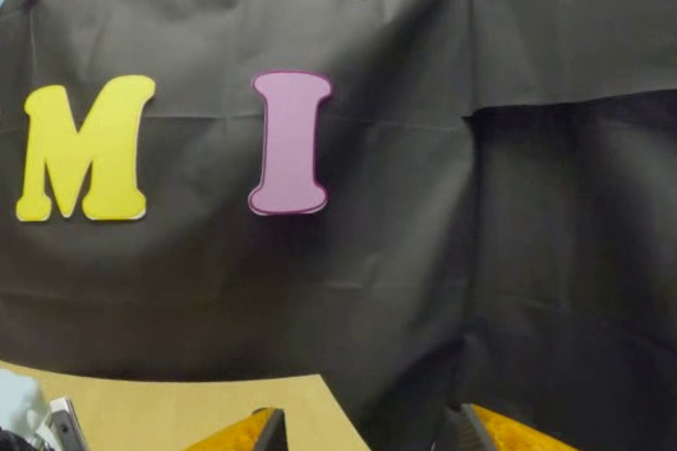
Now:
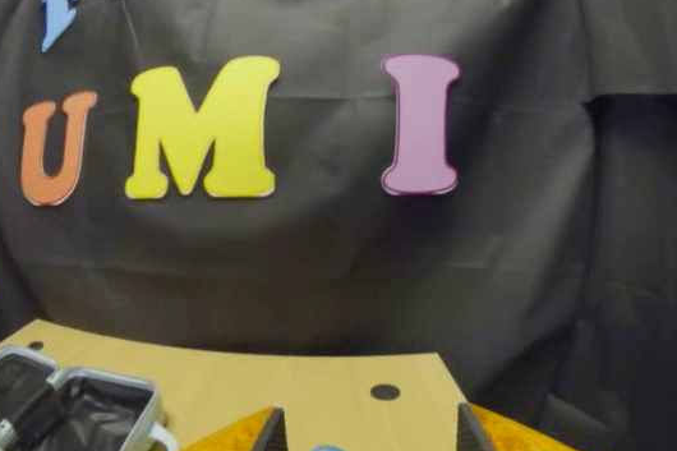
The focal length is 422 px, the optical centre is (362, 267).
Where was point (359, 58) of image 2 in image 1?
[234, 76]
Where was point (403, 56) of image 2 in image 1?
[273, 74]
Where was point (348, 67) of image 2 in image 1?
[221, 85]
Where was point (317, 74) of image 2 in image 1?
[194, 93]
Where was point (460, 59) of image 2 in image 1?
[334, 76]
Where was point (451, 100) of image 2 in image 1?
[321, 118]
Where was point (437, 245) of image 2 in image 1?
[314, 265]
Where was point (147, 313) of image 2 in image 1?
[32, 342]
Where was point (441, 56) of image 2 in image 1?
[313, 74]
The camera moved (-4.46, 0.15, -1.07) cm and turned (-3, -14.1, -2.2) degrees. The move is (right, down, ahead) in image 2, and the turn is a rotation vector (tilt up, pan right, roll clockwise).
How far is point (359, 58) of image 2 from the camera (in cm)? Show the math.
In image 1: (234, 76)
Lens distortion: too large to triangulate
Depth by eye ≈ 77.5 cm
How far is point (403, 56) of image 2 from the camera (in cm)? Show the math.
In image 1: (273, 74)
Lens distortion: too large to triangulate
Depth by eye ≈ 77.7 cm
